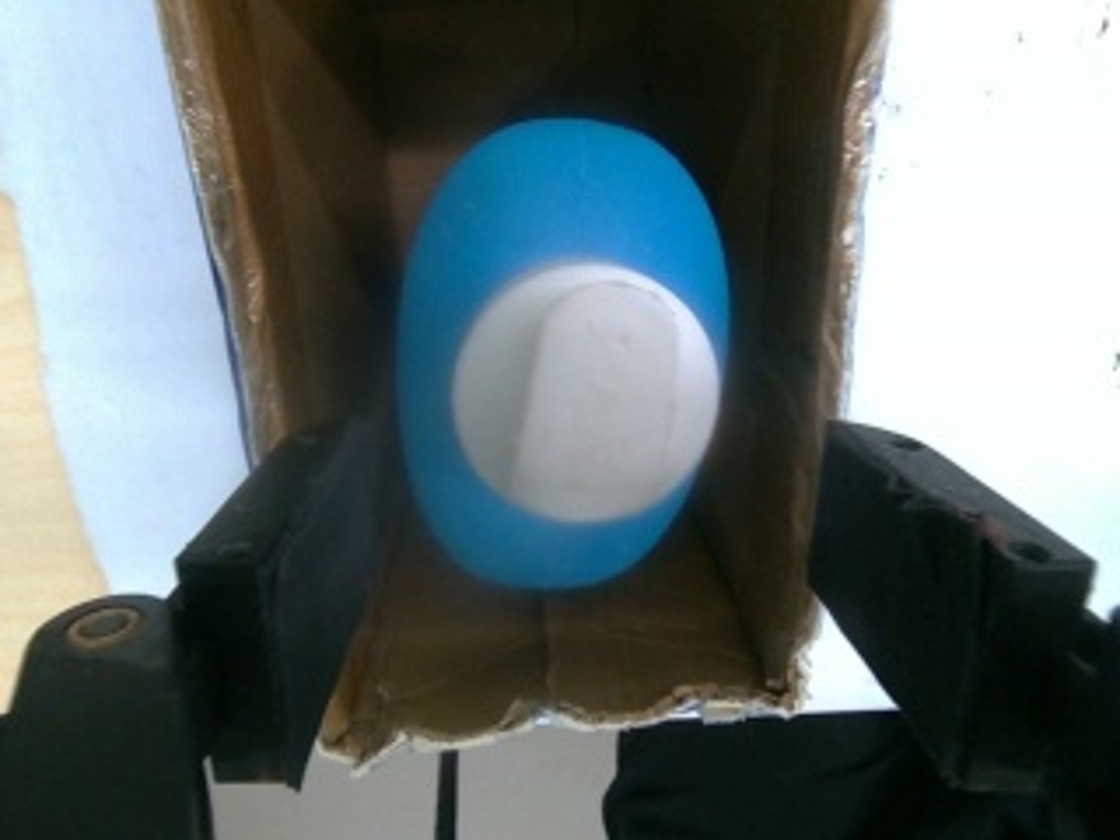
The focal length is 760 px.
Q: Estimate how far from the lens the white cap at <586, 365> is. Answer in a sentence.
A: In this image, the depth of the white cap at <586, 365> is roughly 0.08 meters.
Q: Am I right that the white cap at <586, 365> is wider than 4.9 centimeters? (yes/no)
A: No.
